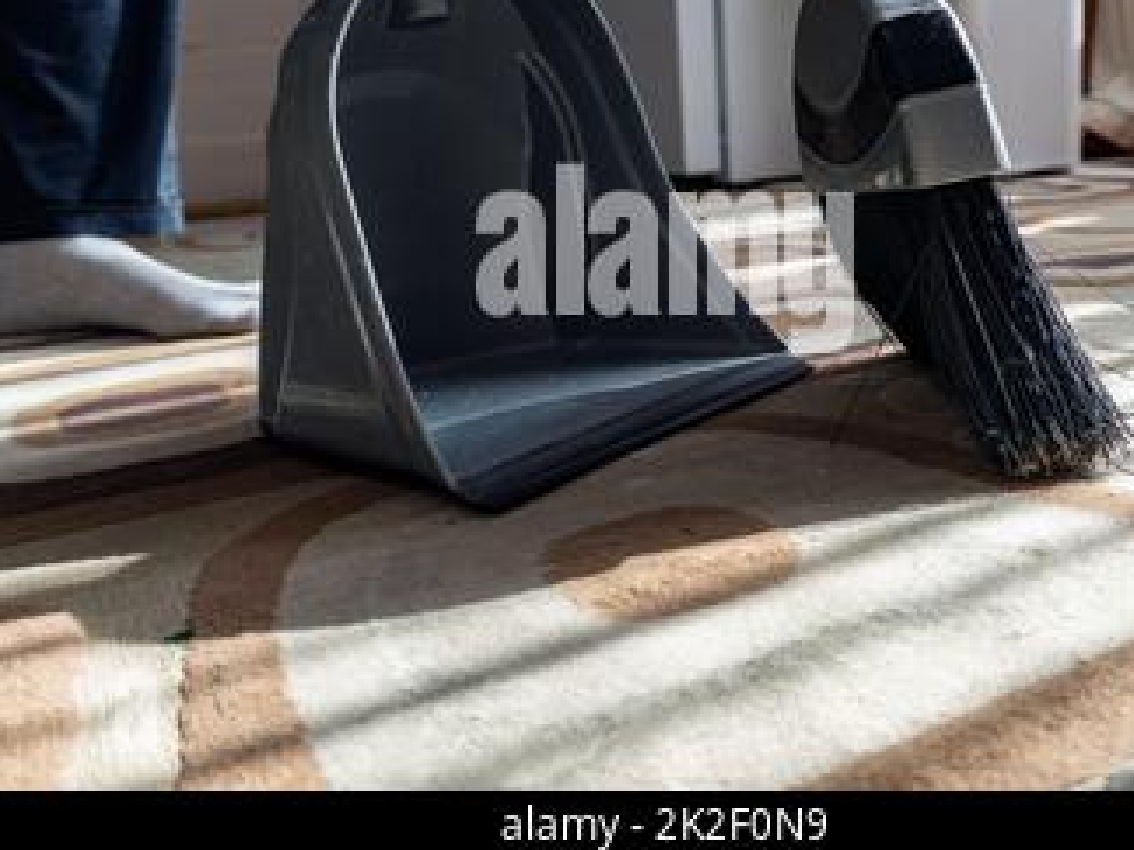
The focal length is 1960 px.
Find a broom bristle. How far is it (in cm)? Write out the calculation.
Position in the image: (988, 327)
Opposite edges: (887, 194), (1093, 470)
Span in pixels = √((1093 − 887)² + (470 − 194)²) = 344 px
True span ≈ 16.5 cm
Distance = focal length × true span ÷ span in pixels = 1960 × 16.5 ÷ 344 = 94.0 cm
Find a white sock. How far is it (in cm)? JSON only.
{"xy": [103, 292], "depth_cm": 136.6}
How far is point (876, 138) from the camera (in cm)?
92.0
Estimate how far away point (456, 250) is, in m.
1.092
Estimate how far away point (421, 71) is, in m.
1.082
